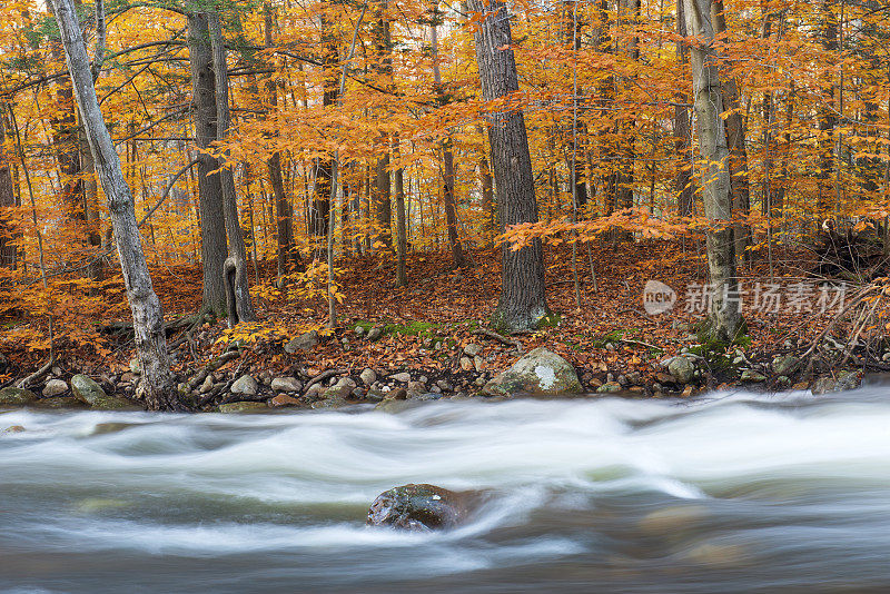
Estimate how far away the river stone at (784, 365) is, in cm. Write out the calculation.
Edges: (772, 364), (799, 364)
Physical size ≈ 33.8 cm
Size in the image = 799 − 772 = 27 px
Focal length ≈ 610 px
Depth = focal length × physical size / size in the image = 610 × 33.8 / 27 = 763.6 cm
